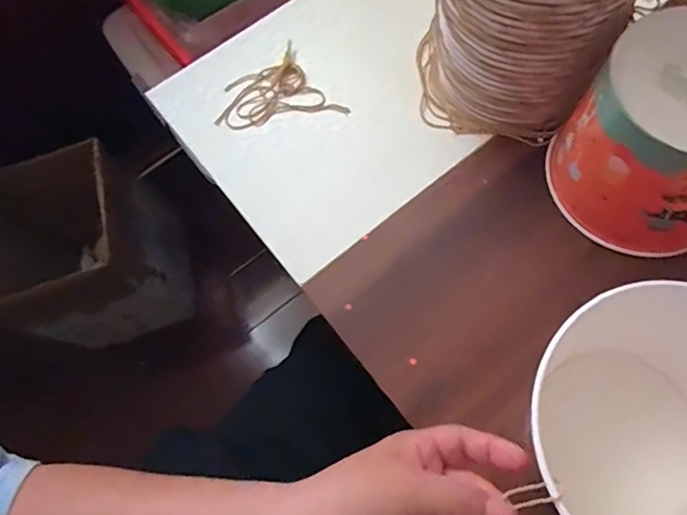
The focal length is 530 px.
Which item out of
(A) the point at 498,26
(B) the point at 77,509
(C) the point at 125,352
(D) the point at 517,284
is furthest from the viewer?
(C) the point at 125,352

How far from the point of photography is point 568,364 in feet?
1.222

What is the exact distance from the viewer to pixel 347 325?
1.498 feet

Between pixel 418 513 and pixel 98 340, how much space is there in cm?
98.6

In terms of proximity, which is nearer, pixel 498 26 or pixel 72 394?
pixel 498 26

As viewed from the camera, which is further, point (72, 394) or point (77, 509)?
point (72, 394)

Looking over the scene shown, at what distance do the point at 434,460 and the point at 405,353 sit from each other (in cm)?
13.5

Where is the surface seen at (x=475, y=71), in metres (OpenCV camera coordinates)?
(0.120, -0.168, 0.462)

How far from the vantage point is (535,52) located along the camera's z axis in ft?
1.356

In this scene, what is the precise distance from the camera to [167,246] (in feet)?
3.627

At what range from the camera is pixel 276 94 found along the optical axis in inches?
22.16

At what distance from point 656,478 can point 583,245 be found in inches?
7.45

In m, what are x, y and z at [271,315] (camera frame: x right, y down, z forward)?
(-0.150, 0.126, 1.202)

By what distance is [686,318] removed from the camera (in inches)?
12.65

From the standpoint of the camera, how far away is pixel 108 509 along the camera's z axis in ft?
1.020

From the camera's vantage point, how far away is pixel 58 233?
1.069 meters

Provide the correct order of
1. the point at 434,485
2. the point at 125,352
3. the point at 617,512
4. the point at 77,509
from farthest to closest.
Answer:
the point at 125,352
the point at 617,512
the point at 77,509
the point at 434,485

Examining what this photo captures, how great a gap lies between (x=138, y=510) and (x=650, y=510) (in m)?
0.317

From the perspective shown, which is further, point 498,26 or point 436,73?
point 436,73

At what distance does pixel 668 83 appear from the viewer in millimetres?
354

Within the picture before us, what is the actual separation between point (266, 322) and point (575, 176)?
883mm

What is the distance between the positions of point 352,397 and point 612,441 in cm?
28.2

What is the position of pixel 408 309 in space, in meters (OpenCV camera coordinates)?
(0.058, 0.044, 0.457)
